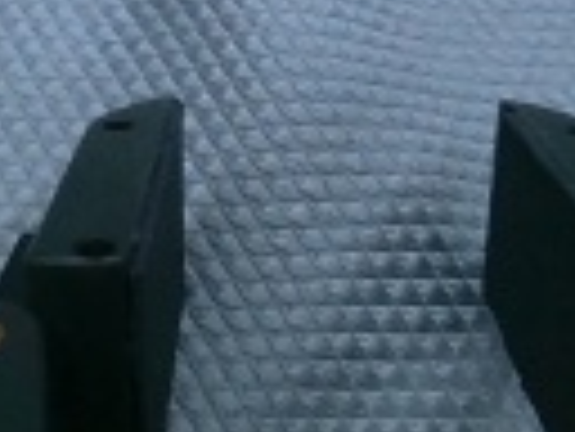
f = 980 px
closer to viewer pixel (352, 141) vs pixel (145, 290): Pixel (145, 290).
closer to viewer pixel (168, 51) vs pixel (6, 209): Pixel (6, 209).
pixel (464, 276) distance to camera: 102 millimetres.
3D dist pixel (6, 209) to pixel (370, 398): 40 millimetres.
distance from pixel (145, 290) to pixel (352, 141): 38 millimetres.
pixel (482, 407) distance to camera: 96 millimetres.
pixel (370, 398) distance from lens: 94 millimetres.
